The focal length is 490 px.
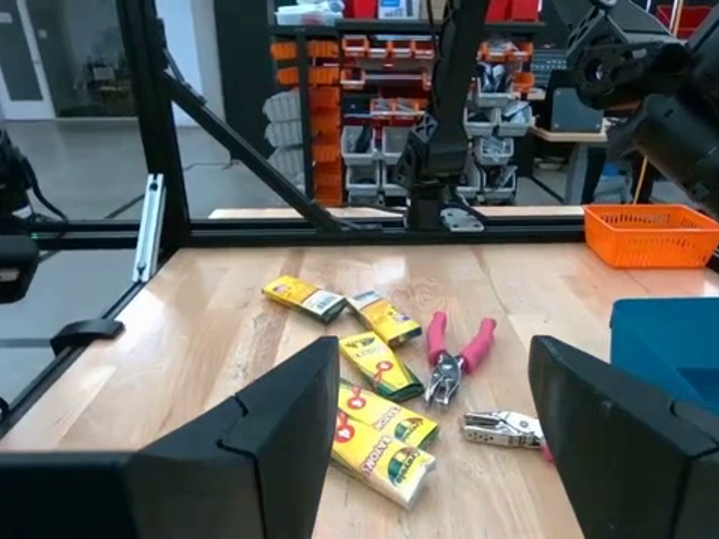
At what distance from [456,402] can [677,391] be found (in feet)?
0.514

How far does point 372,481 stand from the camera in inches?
12.04

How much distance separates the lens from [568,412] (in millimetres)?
85

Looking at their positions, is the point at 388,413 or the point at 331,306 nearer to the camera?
the point at 388,413

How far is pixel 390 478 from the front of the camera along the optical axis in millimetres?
300

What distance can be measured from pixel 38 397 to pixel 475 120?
206.7 cm

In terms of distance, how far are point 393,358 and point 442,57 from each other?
1.231 feet

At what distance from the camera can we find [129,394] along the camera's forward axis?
40.6 centimetres

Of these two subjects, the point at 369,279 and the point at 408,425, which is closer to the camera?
the point at 408,425

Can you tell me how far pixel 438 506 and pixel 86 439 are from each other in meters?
0.255

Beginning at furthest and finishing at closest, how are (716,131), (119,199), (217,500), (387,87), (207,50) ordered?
1. (207,50)
2. (119,199)
3. (387,87)
4. (716,131)
5. (217,500)

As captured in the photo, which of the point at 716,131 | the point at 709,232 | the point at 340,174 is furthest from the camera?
the point at 340,174

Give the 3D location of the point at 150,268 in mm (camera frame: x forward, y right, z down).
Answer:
(615, -258, -1)

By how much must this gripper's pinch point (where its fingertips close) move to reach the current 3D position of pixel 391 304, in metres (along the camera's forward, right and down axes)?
(0.389, 0.017, 0.017)

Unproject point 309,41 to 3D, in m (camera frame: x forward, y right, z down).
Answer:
(2.406, -0.244, -1.124)

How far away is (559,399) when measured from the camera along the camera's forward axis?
8.8 centimetres

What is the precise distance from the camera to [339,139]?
2.526 meters

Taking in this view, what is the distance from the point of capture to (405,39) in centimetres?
213.5

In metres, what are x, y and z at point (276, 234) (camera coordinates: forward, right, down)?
(0.701, -0.117, -0.050)

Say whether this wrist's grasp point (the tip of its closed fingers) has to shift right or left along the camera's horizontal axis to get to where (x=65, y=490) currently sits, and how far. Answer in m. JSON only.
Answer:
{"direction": "left", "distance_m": 0.038}

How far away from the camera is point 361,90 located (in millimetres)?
2395

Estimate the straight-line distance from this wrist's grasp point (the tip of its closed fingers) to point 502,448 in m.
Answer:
0.268

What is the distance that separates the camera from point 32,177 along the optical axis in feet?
2.328

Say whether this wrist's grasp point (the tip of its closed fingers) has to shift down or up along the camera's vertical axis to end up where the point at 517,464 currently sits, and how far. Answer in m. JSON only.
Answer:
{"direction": "down", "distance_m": 0.114}

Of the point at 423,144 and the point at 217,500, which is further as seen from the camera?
the point at 423,144

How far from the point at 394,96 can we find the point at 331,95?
1.249 feet

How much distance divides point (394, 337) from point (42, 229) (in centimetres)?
56.7
